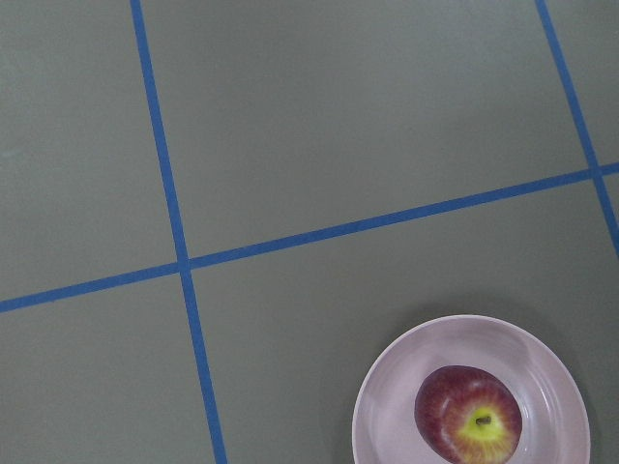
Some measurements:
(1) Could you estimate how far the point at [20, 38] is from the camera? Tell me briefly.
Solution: In this image, the depth of the point at [20, 38] is roughly 45.6 cm.
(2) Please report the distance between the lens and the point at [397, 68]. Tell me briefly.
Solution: From the lens, the point at [397, 68] is about 45.0 cm away.
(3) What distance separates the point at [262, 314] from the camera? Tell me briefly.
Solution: The z-distance from the camera to the point at [262, 314] is 41.8 cm.
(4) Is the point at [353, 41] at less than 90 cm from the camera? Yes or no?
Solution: yes
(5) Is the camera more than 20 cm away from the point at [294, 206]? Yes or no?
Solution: yes
